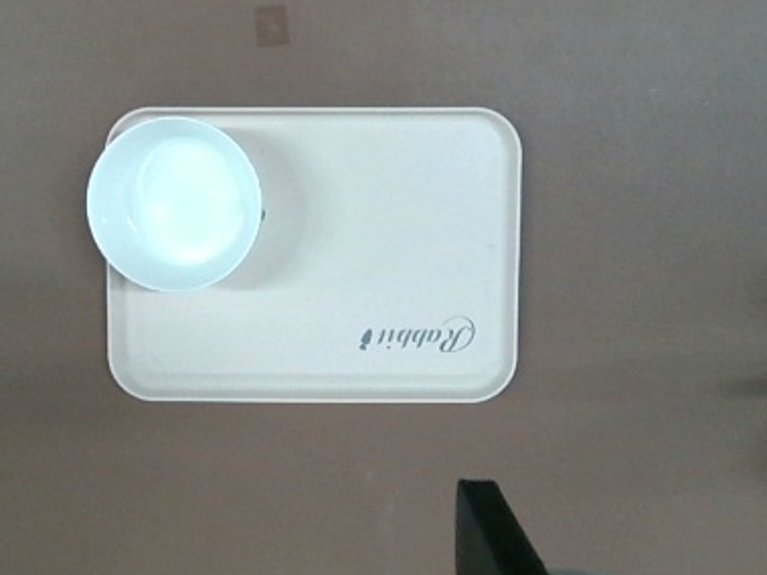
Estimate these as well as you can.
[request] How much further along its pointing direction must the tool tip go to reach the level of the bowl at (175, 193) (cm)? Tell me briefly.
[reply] The approach depth from the fingertips to the bowl at (175, 193) is about 40.9 cm.
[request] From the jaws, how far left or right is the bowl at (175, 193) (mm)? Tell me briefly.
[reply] The TCP must translate sideways to align with the bowl at (175, 193), by 65 mm left.
